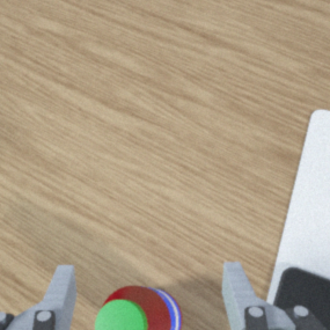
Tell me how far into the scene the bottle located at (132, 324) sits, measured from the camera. Roughly 253 mm.
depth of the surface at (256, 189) Roughly 397 mm.
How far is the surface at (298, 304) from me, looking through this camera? Roughly 353 mm.
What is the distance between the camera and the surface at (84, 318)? Roughly 383 mm.
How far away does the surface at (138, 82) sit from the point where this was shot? Roughly 450 mm.
